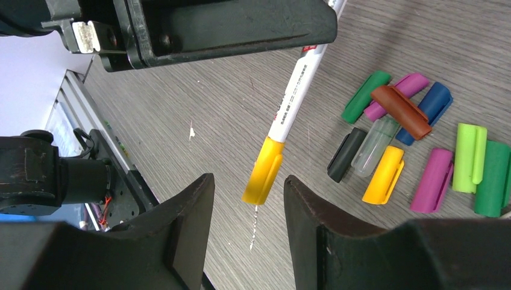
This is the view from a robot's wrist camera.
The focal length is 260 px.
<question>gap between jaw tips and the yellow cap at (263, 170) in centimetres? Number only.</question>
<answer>1.7</answer>
